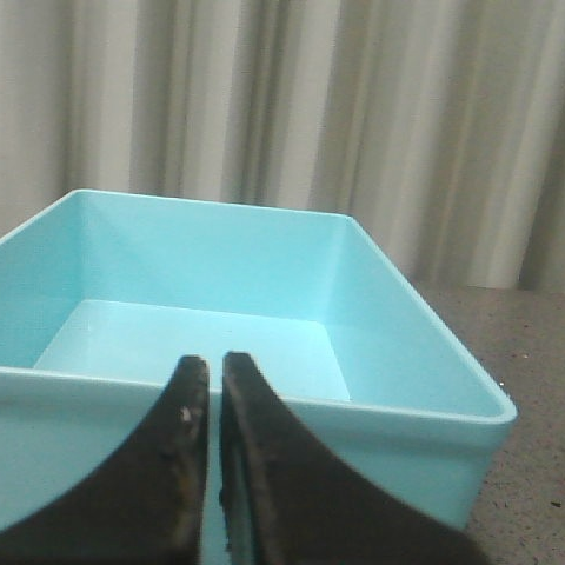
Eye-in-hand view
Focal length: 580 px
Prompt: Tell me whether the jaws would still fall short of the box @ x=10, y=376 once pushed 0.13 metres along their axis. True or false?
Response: false

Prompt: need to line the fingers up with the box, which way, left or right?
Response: left

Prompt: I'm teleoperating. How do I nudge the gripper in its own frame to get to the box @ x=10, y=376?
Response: left: 0.068 metres, down: 0.036 metres, forward: 0.077 metres

